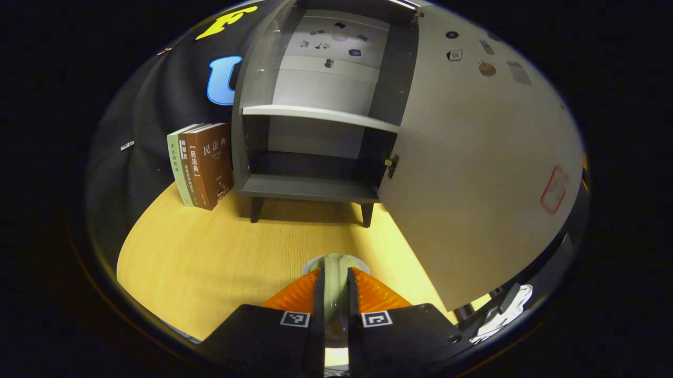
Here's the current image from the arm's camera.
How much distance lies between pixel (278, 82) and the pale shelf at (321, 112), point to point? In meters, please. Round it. 0.36
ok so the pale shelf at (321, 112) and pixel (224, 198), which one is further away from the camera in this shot pixel (224, 198)
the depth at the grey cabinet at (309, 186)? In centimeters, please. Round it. 40
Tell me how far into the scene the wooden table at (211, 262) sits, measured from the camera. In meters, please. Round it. 0.27
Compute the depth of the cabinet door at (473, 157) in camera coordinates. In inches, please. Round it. 6
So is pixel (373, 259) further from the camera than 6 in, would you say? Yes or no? Yes
